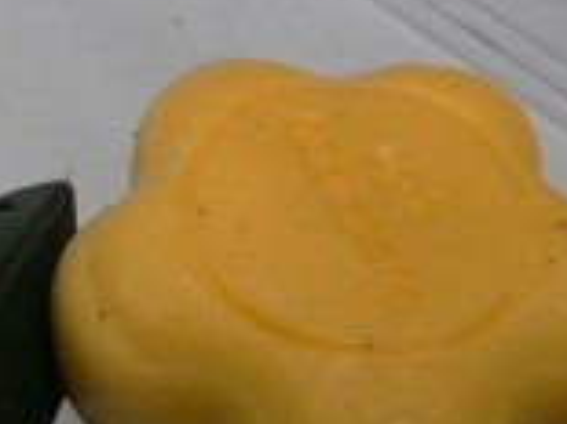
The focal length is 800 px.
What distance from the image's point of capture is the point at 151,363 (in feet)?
0.23

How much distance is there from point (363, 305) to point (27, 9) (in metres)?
0.14

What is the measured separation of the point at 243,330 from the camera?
0.07m

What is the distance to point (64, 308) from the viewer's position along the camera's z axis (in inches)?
3.05

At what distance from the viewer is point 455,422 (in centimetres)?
6.6

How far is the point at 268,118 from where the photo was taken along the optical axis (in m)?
0.08

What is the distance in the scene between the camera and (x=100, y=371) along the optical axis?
7.4 cm

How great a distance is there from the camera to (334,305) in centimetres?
7.0

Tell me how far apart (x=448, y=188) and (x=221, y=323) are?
0.03 meters

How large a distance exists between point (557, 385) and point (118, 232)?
0.04 metres

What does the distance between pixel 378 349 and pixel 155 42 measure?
0.420 ft

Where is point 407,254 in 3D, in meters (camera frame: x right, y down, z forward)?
(0.011, 0.004, 0.073)

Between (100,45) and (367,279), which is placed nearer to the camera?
(367,279)

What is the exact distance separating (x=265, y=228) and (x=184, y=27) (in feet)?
0.39

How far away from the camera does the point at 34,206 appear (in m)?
0.09

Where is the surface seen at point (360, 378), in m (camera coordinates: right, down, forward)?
(0.006, 0.014, 0.067)

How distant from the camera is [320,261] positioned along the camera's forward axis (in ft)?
0.24

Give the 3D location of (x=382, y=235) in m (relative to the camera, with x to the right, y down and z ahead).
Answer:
(0.009, 0.002, 0.074)

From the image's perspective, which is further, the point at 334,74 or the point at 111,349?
the point at 334,74
